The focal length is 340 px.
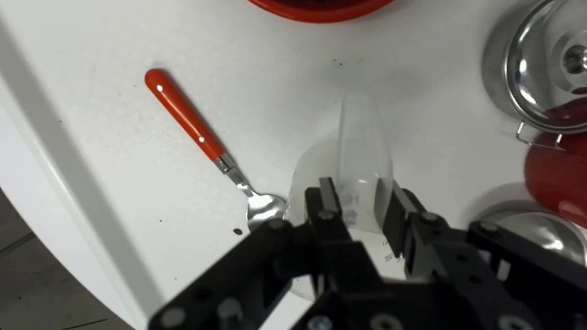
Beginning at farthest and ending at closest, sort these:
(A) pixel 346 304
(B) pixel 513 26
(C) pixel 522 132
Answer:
(C) pixel 522 132
(B) pixel 513 26
(A) pixel 346 304

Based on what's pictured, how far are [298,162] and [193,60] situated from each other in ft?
0.37

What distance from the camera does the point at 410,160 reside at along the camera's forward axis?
0.27 m

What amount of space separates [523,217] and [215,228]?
0.809ft

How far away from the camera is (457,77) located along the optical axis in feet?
0.82

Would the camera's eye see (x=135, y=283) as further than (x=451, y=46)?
Yes

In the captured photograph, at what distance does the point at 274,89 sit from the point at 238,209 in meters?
0.10

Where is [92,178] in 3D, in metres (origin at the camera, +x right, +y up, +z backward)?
(-0.164, -0.011, -0.275)

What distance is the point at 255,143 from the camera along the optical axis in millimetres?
266

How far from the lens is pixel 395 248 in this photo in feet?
0.49

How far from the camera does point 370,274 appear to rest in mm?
90

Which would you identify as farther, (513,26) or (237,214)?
(237,214)

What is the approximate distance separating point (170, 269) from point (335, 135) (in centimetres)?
18.4

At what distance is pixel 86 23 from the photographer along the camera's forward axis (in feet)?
0.81

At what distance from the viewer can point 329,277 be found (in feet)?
0.30

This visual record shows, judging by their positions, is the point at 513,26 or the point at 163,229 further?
the point at 163,229

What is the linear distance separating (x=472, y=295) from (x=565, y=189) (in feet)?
0.71

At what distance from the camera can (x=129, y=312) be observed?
0.30 meters

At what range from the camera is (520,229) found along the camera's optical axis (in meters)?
0.26

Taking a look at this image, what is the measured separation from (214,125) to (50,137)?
127mm

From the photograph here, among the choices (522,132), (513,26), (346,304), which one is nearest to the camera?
(346,304)

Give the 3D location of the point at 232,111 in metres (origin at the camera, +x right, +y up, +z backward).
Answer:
(-0.047, 0.042, -0.261)

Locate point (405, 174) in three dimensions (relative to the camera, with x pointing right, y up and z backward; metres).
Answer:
(0.090, -0.007, -0.270)
